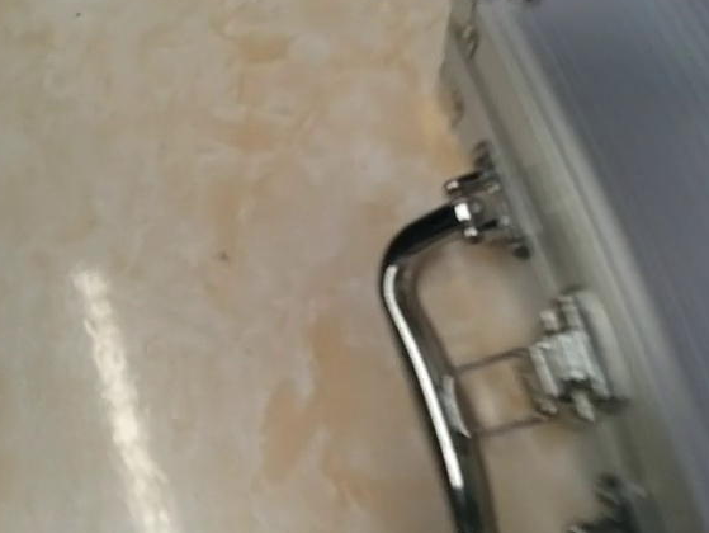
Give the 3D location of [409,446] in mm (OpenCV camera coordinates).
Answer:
(15, 50, 177)

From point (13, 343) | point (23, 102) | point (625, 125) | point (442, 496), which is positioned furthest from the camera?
point (23, 102)

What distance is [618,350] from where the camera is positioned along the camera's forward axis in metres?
0.131

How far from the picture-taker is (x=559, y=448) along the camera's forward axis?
0.574ft

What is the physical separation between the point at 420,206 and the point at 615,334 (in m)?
0.087

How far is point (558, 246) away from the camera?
150 mm

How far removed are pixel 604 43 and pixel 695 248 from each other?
0.056 meters

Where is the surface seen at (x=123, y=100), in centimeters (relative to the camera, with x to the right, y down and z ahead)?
(-8.4, -6.0, 22.4)

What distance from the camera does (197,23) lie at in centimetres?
23.5

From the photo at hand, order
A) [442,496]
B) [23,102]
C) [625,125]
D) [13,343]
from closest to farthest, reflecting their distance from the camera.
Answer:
[625,125] < [442,496] < [13,343] < [23,102]

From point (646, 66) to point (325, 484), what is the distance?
13.8 cm

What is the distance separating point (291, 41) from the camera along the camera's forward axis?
0.230 metres

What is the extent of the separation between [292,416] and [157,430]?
1.58 inches

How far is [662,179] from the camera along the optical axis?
0.135 metres

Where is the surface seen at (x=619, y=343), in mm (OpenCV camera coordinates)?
(56, 16, 130)

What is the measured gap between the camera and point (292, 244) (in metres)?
0.201

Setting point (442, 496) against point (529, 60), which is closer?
point (529, 60)

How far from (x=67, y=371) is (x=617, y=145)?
0.167 m

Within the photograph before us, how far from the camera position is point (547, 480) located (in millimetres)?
172

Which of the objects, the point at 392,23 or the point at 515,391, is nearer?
the point at 515,391

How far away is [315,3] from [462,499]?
0.597 feet

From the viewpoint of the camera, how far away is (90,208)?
20.8 centimetres
